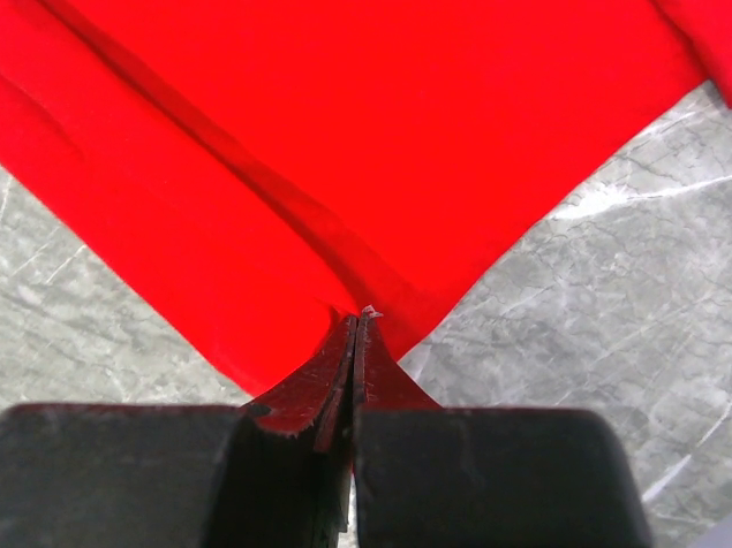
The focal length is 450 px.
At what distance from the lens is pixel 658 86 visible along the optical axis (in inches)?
6.06

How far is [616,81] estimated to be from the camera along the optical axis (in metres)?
0.153

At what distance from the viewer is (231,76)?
15.4 cm

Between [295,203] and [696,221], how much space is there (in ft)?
0.498

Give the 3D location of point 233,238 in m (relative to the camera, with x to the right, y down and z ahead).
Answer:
(-0.049, -0.013, 0.169)

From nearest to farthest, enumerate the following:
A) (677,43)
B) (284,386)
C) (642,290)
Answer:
(284,386) < (677,43) < (642,290)

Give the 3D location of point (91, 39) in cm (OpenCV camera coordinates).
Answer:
(-9.2, -7.9, 15.2)

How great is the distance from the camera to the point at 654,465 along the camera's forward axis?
20.0cm

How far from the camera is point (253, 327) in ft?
0.594

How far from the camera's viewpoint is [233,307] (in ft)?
0.587

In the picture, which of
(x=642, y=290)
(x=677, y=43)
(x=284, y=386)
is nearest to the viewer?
(x=284, y=386)

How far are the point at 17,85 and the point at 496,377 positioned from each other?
0.204 meters

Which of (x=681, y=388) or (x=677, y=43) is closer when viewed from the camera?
(x=677, y=43)

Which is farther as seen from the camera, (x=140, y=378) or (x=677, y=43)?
(x=140, y=378)

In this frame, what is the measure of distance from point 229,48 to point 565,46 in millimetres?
113

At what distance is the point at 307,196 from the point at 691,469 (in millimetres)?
208

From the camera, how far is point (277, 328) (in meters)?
0.181

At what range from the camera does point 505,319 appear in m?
0.181

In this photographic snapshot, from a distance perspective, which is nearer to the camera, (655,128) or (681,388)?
(655,128)

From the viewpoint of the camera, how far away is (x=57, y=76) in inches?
5.99

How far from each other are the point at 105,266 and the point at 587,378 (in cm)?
20.0

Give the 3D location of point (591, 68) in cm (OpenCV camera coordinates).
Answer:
(7.7, -7.0, 15.2)

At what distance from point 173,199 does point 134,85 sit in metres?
0.041
